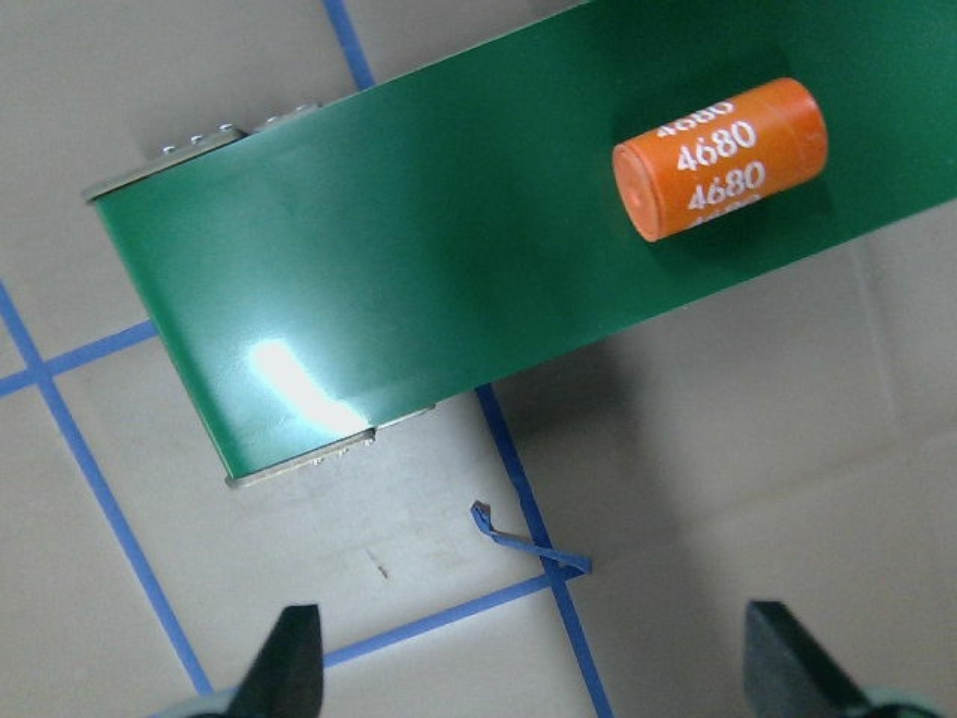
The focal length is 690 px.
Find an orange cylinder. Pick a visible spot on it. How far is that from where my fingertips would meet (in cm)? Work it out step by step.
Where the fingertips would meet: pixel (535, 610), depth ≈ 16.0 cm
Orange cylinder: pixel (752, 145), depth ≈ 29.3 cm
Ahead = object depth - fingertip depth = 29.3 - 16.0 = 13.3 cm
Right of the fingertips ≈ 10.2 cm
Down from the fingertips ≈ -14.9 cm
Distance = sqrt(ahead^2 + right^2 + down^2) = sqrt(13.3^2 + 10.2^2 + (-14.9)^2) = 22.4 cm
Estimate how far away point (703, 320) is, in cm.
42.0
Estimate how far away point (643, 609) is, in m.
0.457
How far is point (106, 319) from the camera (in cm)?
39.9
